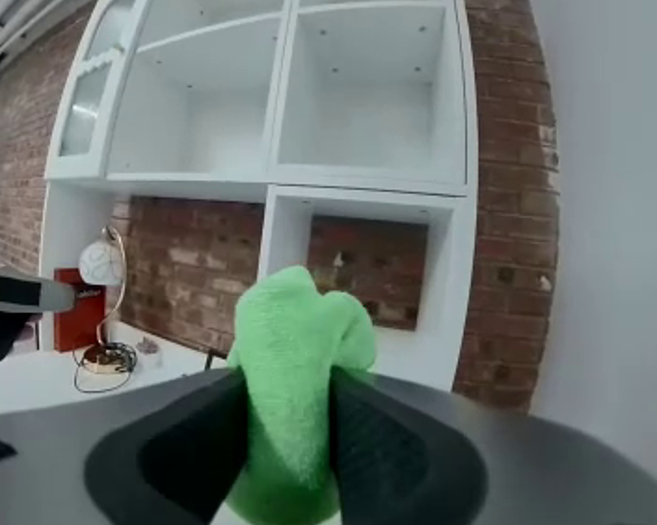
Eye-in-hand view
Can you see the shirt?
no
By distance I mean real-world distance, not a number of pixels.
Estimate the distance that separates point (142, 382) and point (486, 337). Answer in a sentence.
The real-world distance between point (142, 382) and point (486, 337) is approximately 87.4 cm.
Report the depth value at the cloth. Answer in a sentence.
The distance between the camera and the cloth comes out to 9.4 cm.
